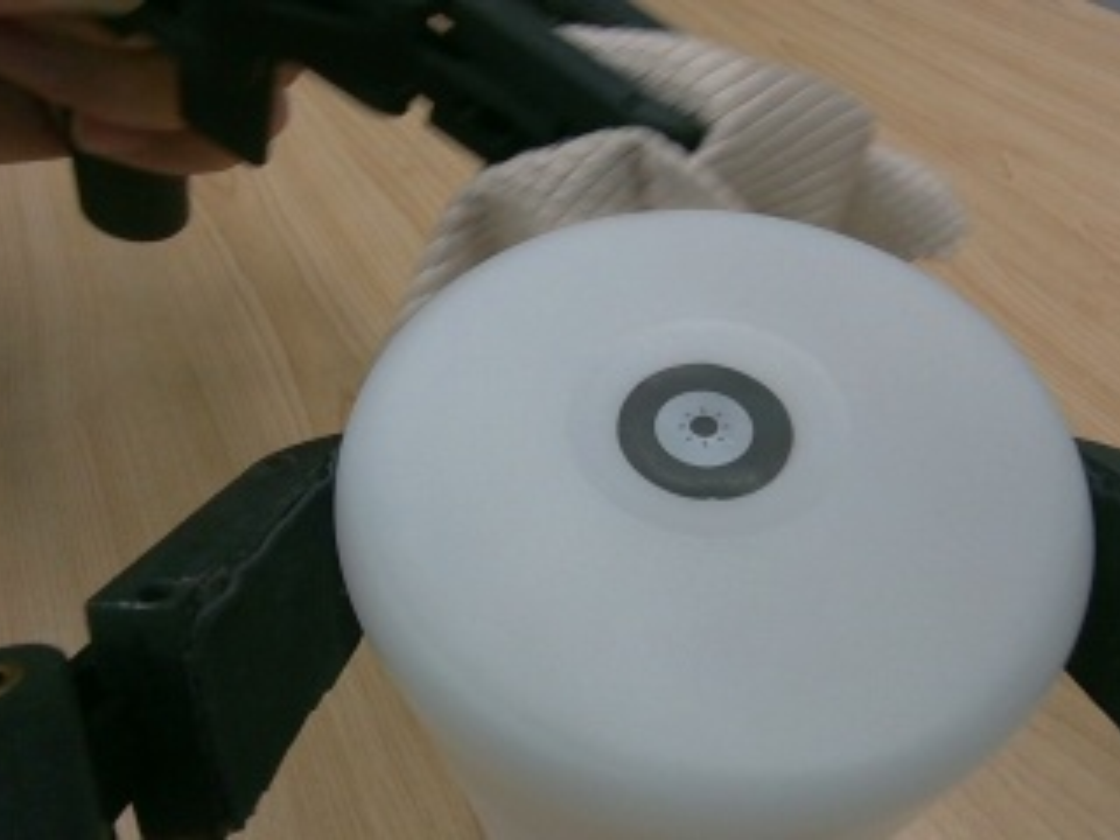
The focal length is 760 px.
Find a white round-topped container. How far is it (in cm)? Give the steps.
Pixel: (715, 533)
Endpoints: (337, 526), (1090, 526)
Span in the image = 1090 − 337 = 753 px
Actual span ≈ 6.7 cm
Depth = focal length × actual span ÷ span in the image = 760 × 6.7 ÷ 753 = 6.8 cm
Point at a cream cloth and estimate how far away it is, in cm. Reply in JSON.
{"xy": [785, 162], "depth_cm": 12.1}
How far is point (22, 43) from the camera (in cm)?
13.5
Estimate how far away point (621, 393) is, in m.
0.075
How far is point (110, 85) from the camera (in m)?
0.136
